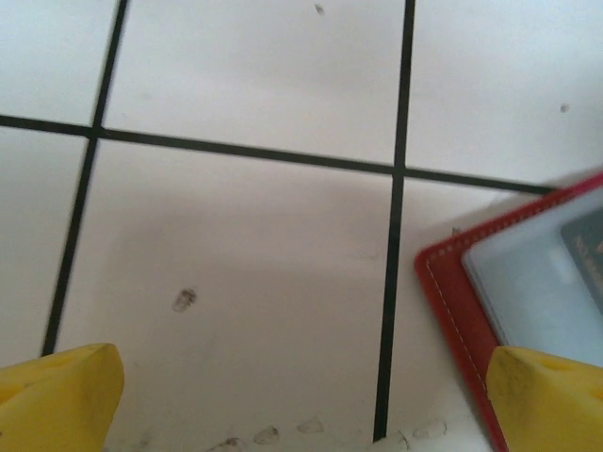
**Question:** Forward gap along the tool axis between gripper tips and the black VIP credit card at [582, 233]? Roughly is fine.
**Answer:** 4 cm

**Question:** does the gripper need to shift left to line up with the black VIP credit card at [582, 233]
Return a boolean.
**Answer:** false

**Question:** What translation, sideways and vertical only, points the jaws at the red card holder at [450, 296]? Roughly is fine.
**Answer:** right 5 cm; up 0 cm

**Question:** From what the wrist cam shows, up or down to be dead-on the black VIP credit card at [582, 233]?
**Answer:** up

